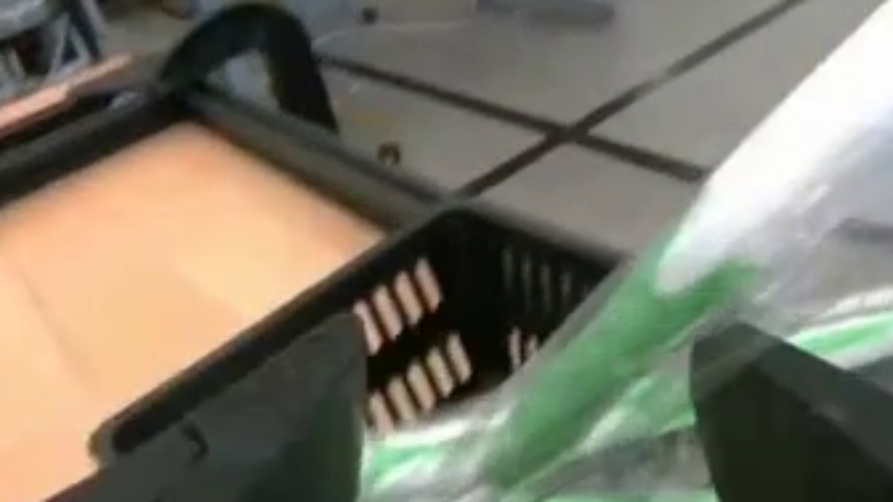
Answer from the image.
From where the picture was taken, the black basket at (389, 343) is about 0.219 meters away.
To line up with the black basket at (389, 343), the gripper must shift left.
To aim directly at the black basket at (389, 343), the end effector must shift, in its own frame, down.
